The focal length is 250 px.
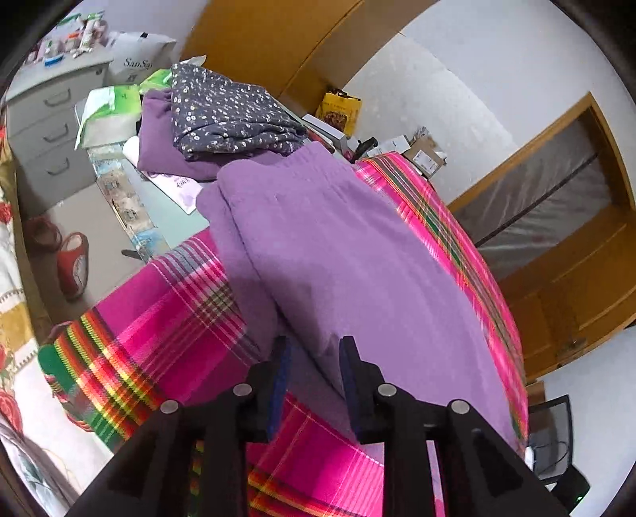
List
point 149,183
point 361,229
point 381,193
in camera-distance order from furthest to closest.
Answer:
point 381,193, point 149,183, point 361,229

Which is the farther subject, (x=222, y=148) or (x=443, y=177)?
(x=443, y=177)

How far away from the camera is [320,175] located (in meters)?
0.183

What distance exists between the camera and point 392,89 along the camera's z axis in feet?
3.205

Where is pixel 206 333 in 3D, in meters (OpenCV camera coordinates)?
(-0.052, 0.026, 0.105)

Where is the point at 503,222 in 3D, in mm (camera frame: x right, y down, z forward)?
(1295, -389, 1282)

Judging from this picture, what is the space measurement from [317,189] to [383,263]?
78 millimetres

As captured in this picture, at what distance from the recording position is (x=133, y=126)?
220 mm

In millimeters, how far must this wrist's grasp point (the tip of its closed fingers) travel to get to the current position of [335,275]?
44

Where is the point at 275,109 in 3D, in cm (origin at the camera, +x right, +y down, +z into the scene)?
(-7.6, -32.2, 37.9)

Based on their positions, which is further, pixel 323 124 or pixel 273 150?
pixel 323 124

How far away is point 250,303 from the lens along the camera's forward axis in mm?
124

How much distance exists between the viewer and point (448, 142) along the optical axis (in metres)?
1.016

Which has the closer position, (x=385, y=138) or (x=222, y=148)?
(x=222, y=148)

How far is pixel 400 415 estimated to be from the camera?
0.061 m

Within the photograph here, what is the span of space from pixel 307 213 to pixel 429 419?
0.455 feet

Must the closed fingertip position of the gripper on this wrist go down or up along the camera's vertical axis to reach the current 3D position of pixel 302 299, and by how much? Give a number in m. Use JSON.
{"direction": "up", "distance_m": 0.024}

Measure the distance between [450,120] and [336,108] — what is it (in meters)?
0.618

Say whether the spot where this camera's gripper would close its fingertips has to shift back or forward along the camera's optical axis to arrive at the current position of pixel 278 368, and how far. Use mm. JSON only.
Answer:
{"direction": "back", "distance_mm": 43}

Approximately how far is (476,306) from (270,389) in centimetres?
41.2

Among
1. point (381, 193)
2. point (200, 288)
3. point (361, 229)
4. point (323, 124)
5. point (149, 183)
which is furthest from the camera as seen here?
point (323, 124)

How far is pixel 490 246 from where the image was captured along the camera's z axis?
4.666 feet

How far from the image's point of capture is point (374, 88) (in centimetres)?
101.4

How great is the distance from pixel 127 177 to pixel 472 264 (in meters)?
0.662

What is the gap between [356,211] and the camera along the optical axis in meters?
0.197

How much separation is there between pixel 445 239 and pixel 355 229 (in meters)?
0.308

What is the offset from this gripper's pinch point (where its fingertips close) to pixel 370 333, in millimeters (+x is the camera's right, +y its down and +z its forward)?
(36, 1, 21)
